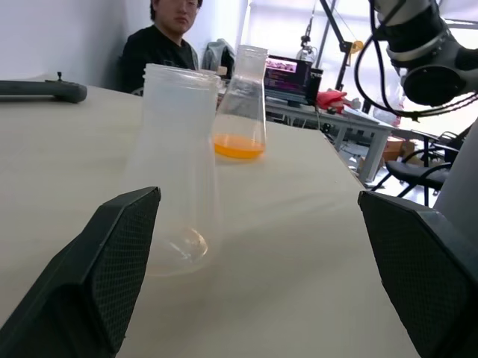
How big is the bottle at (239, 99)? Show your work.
Actual span: about 16.6 cm
Opposite edges: (238, 158), (241, 45)
Span in the image = sqrt((241 - 238)^2 + (158 - 45)^2) = 113 px
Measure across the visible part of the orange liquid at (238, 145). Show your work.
Actual span: about 3.5 cm
Opposite edges: (237, 158), (240, 136)
Span in the image = sqrt((240 - 237)^2 + (158 - 136)^2) = 22 px
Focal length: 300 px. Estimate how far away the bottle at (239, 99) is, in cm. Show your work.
Distance = focal length * actual span / span in the image = 300 * 16.6 / 113 = 44.1 cm
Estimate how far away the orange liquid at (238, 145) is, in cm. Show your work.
Distance = focal length * actual span / span in the image = 300 * 3.5 / 22 = 47.7 cm
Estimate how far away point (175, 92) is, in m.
0.16
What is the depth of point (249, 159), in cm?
46.7
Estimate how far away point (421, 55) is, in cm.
33.8
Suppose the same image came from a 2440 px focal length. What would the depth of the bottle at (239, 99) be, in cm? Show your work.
Distance = focal length * actual span / span in the image = 2440 * 16.6 / 113 = 358.4 cm
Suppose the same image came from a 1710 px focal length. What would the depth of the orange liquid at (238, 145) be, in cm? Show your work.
Distance = focal length * actual span / span in the image = 1710 * 3.5 / 22 = 272.0 cm
